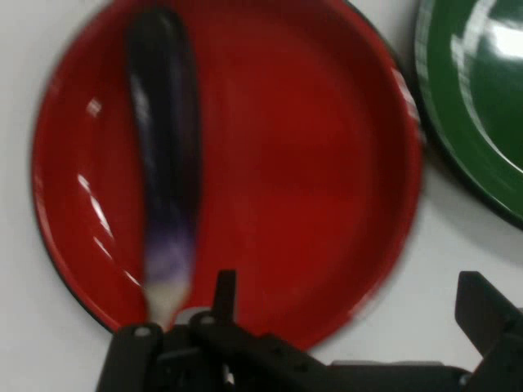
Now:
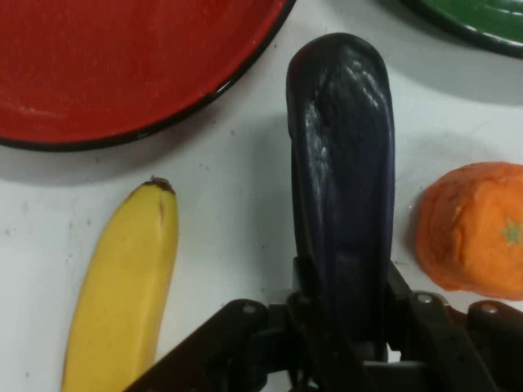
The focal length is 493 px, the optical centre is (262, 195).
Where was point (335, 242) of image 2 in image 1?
out of view
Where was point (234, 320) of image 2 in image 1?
on the gripper
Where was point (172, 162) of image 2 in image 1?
[325, 346]
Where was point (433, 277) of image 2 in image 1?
out of view
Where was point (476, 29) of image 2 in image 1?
out of view
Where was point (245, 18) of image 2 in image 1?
[372, 228]
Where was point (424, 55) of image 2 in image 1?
out of view
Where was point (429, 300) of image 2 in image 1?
on the gripper
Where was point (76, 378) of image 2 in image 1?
out of view
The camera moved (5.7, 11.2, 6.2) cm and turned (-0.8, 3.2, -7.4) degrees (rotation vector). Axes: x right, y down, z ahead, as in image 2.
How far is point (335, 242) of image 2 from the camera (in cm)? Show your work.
In image 1: out of view, so can't triangulate
Estimated depth ~ 15.7 cm
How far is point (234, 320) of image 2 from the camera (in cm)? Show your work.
In image 1: it moves with the camera, so can't triangulate
Estimated depth ~ 12.6 cm
